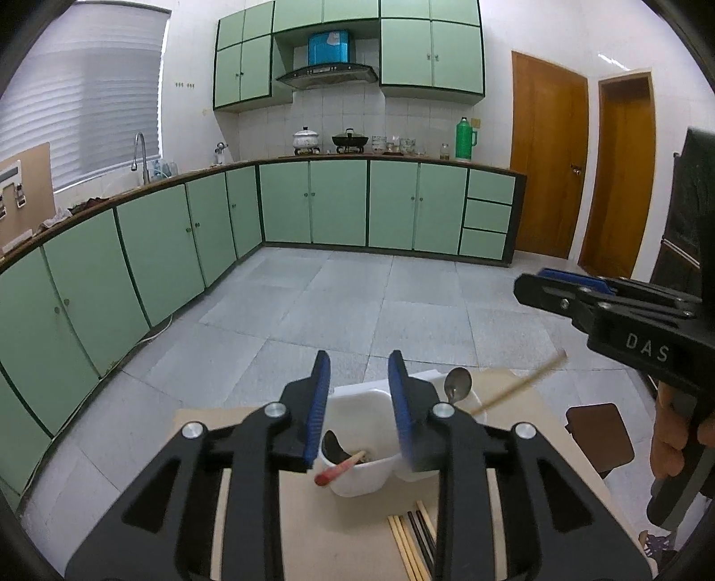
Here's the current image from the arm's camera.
1. Along the viewing direction, how far away is the surface at (x=243, y=317)?
1.4 m
2. What's the distance between the surface at (x=331, y=101) and the surface at (x=357, y=319)?
2.0 m
3. I'd like the distance from the camera to the surface at (x=284, y=247).
2.3 m
4. What's the distance from my viewpoint to the surface at (x=145, y=172)?
1.3 m
5. Which sits closer to the camera, the surface at (x=214, y=382) or the surface at (x=393, y=308), in this frame?
The surface at (x=214, y=382)
6. does the surface at (x=331, y=101) sit closer to the lens than the surface at (x=357, y=319) does
No
7. What's the length of the vector from the surface at (x=214, y=382) to the surface at (x=145, y=172)?
1.4 m
